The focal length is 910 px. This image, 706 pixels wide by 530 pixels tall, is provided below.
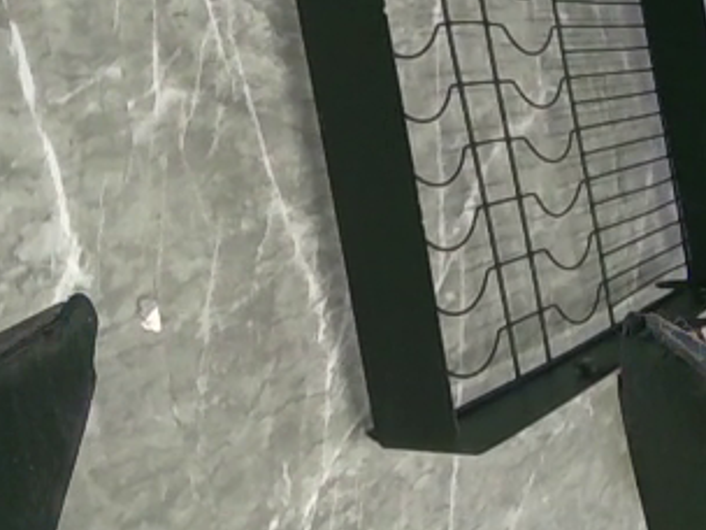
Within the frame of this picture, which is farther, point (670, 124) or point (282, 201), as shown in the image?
point (670, 124)

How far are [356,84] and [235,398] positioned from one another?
14.9 centimetres

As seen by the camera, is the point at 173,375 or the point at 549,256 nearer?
the point at 173,375

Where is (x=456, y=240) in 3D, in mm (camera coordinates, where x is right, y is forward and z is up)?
(58, 511, 14)

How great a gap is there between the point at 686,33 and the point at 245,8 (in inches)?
16.22

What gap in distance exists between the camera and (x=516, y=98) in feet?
1.84

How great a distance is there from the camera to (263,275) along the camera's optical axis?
16.68 inches

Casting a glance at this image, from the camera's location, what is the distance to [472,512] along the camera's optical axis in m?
0.53

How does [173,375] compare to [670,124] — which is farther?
[670,124]

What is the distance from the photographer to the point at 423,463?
496 mm

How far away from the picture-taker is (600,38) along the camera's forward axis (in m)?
0.65

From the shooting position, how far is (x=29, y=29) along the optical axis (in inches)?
13.64

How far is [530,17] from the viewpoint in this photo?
1.911 ft

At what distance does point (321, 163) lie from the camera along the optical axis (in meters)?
0.46

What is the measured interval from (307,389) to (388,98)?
5.65 inches

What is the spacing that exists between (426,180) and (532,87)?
0.14m

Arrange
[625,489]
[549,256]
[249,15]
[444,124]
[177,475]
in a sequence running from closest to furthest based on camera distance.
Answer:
1. [177,475]
2. [249,15]
3. [444,124]
4. [549,256]
5. [625,489]

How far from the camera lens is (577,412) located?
2.033 ft

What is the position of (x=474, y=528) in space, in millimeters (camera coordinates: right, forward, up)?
(70, 524, -150)

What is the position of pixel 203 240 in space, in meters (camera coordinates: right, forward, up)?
(-0.065, 0.400, 0.011)

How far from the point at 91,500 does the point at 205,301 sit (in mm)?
94

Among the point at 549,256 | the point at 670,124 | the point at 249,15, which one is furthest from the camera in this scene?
the point at 670,124

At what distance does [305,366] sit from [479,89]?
0.670ft
